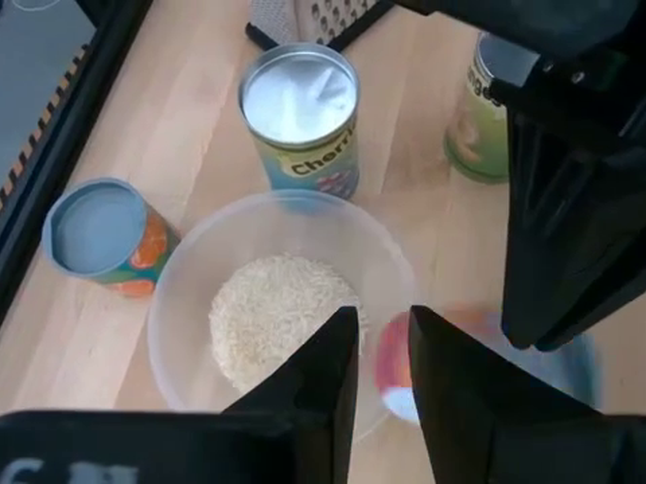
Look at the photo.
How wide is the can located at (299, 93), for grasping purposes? 6.0 centimetres
